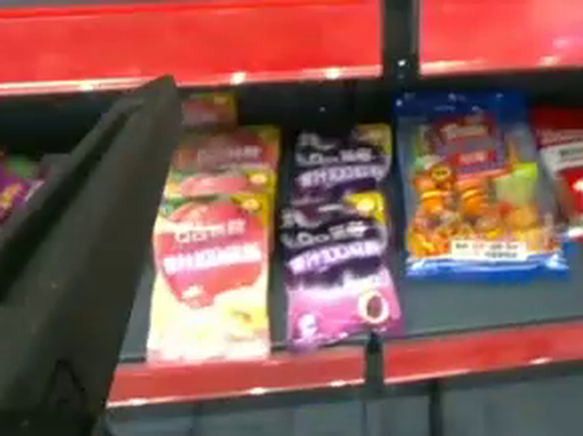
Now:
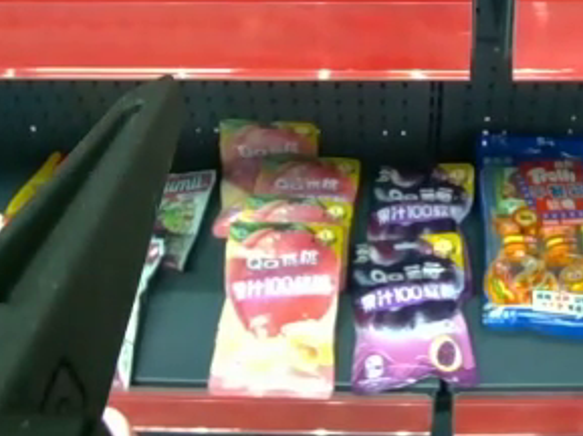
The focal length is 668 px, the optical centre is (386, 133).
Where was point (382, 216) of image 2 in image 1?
[304, 181]
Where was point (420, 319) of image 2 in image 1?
[348, 277]
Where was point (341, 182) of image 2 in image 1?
[263, 150]
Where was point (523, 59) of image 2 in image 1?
[430, 50]
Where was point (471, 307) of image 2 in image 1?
[394, 261]
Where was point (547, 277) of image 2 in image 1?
[464, 228]
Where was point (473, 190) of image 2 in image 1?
[390, 149]
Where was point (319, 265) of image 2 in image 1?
[247, 233]
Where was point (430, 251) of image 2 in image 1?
[353, 211]
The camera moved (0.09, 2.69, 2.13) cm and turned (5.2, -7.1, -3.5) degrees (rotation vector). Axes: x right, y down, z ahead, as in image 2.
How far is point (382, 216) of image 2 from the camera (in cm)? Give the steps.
Same point in image 1: (304, 181)
Lens distortion: small
With the camera's turn undone = (304, 181) rotated by (-5.2, 7.1, 3.5) degrees = (382, 239)
Shift in y = 239 − 216 = 23 px
Pixels from centre = 239 − 133 = 106 px
Depth = (focal length × move down − pixels from centre × move ahead) / shift = (668 × 2.69 − 106 × 2.13) / 23 = (1796.92 − 225.78) / 23 = 1571.14 / 23 = 68.3 cm
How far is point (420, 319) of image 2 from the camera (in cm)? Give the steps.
Same point in image 1: (348, 277)
Lens distortion: small
With the camera's turn undone = (348, 277) rotated by (-5.2, 7.1, 3.5) degrees = (420, 342)
Shift in y = 342 − 319 = 23 px
Pixels from centre = 342 − 133 = 209 px
Depth = (focal length × move down − pixels from centre × move ahead) / shift = (668 × 2.69 − 209 × 2.13) / 23 = (1796.92 − 445.17) / 23 = 1351.75 / 23 = 58.8 cm
